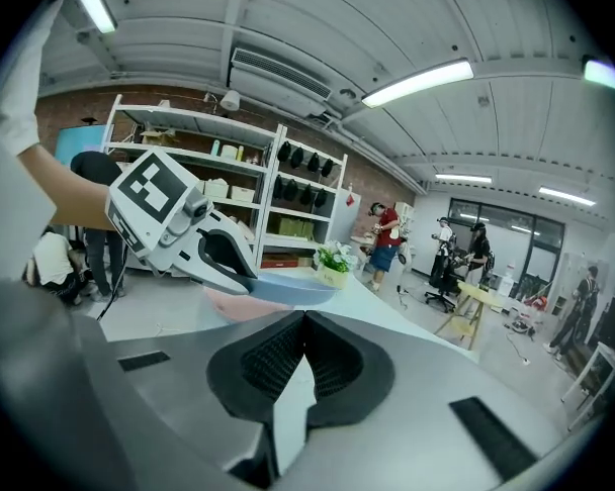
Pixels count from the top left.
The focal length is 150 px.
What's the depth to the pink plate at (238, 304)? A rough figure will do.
0.40 m
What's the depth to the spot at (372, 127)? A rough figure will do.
2.37 m
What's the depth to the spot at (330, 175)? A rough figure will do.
2.69 m
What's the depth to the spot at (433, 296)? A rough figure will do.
2.56 m
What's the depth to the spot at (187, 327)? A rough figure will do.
1.03 m
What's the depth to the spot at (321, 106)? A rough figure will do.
1.69 m
